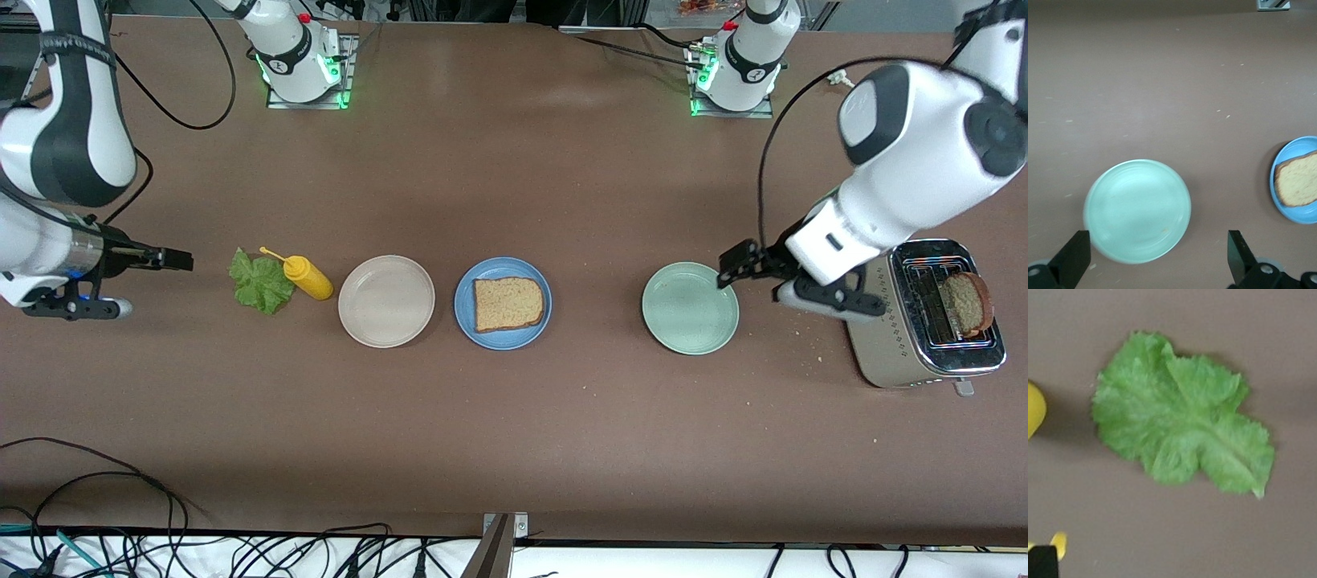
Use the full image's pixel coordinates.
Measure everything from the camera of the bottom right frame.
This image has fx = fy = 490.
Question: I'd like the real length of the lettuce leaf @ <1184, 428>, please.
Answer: about 158 millimeters

